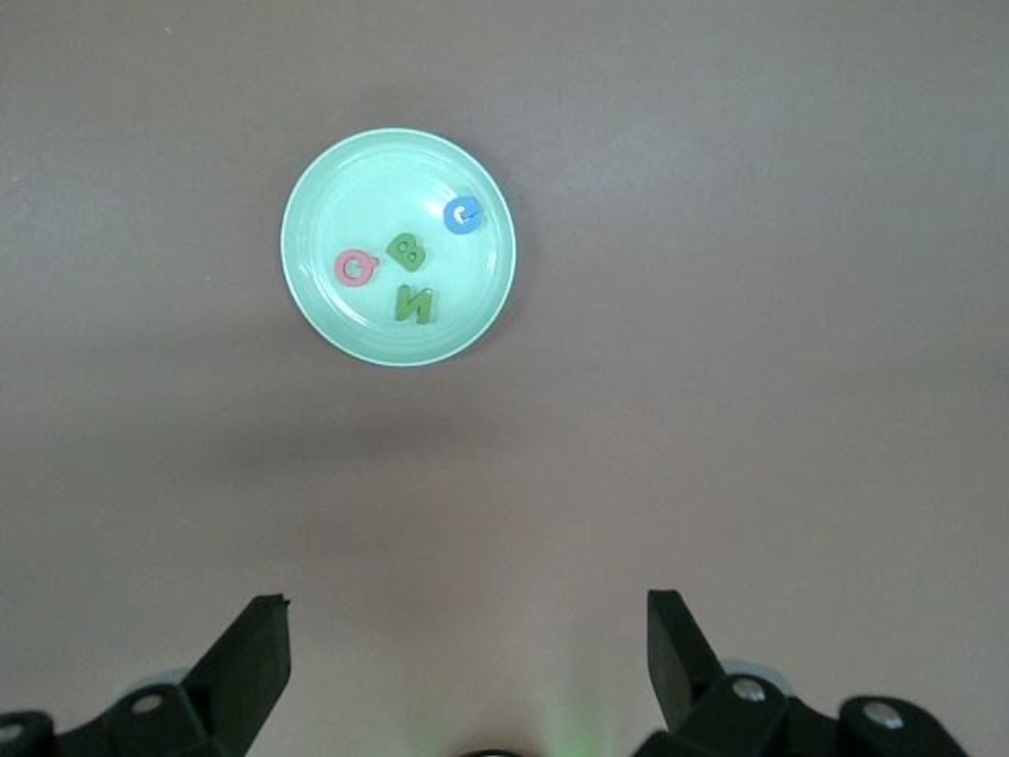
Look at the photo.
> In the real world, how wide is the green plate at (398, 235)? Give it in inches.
7.8
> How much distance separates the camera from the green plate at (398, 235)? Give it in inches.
21.0
